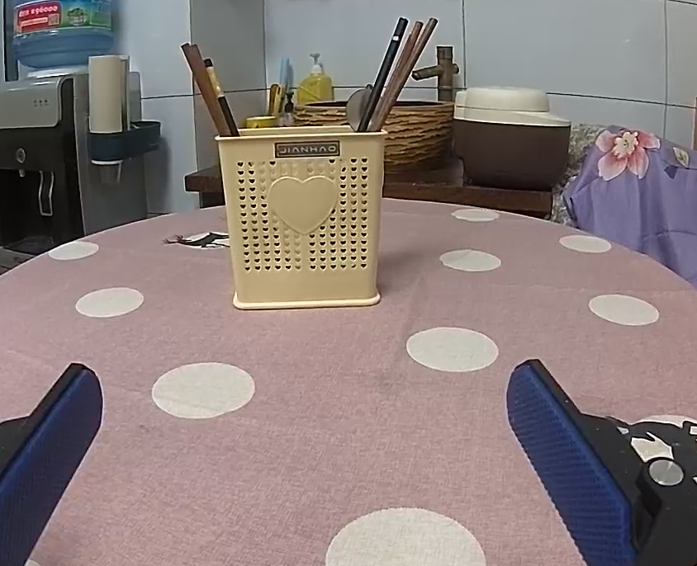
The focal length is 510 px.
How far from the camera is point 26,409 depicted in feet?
0.95

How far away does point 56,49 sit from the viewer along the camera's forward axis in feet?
3.00

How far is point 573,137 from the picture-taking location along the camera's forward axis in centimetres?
107.0

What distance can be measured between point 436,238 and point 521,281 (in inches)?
6.28

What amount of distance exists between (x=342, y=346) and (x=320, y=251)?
9.1 centimetres

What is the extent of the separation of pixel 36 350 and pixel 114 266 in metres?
0.20

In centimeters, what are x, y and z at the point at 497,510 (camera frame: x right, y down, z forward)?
(7.7, 11.7, 23.4)

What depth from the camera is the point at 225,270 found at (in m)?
0.55

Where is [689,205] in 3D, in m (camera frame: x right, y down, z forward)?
(0.651, -0.124, 0.799)

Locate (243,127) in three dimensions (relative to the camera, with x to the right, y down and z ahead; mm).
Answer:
(-289, -427, 1333)

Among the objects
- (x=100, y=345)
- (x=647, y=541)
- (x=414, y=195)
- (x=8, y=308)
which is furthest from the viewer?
(x=414, y=195)

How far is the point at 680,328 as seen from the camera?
1.281 feet

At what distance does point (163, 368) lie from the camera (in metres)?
0.36

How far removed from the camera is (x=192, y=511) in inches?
9.15

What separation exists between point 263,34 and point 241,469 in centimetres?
141.6

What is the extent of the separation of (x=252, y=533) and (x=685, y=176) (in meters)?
0.95

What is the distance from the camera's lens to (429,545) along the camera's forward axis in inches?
8.49

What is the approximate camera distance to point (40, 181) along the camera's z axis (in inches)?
38.99

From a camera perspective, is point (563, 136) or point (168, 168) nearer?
point (563, 136)

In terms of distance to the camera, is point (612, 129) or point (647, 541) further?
point (612, 129)

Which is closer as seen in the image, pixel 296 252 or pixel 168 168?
pixel 296 252

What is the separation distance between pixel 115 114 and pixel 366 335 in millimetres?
824

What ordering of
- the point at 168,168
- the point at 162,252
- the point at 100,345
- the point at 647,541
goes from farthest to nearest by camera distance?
1. the point at 168,168
2. the point at 162,252
3. the point at 100,345
4. the point at 647,541
